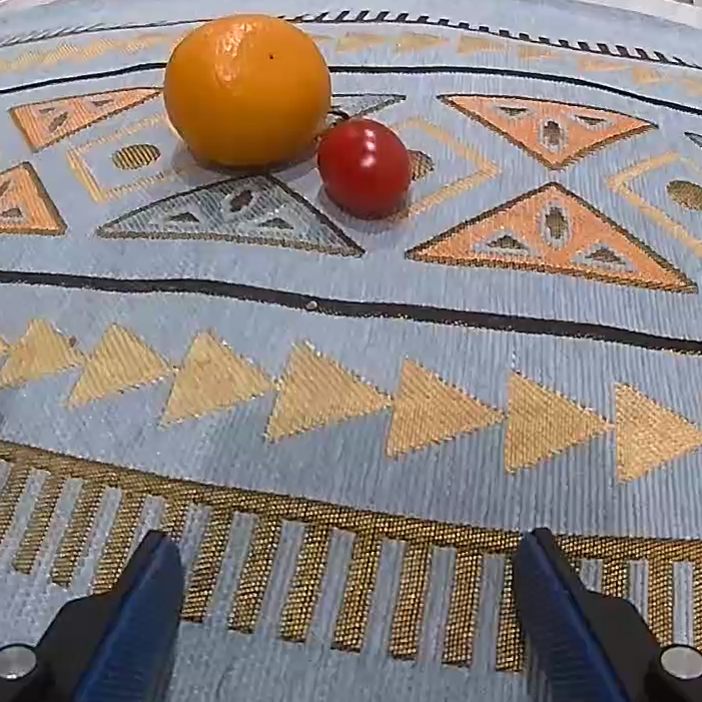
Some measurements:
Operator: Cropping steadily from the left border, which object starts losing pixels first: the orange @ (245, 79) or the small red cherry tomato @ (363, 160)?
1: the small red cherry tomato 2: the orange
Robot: 2: the orange
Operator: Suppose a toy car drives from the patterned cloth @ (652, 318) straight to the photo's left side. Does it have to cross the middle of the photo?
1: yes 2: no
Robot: 1: yes
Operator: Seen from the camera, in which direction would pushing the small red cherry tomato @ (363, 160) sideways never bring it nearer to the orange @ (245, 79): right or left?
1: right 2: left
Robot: 1: right
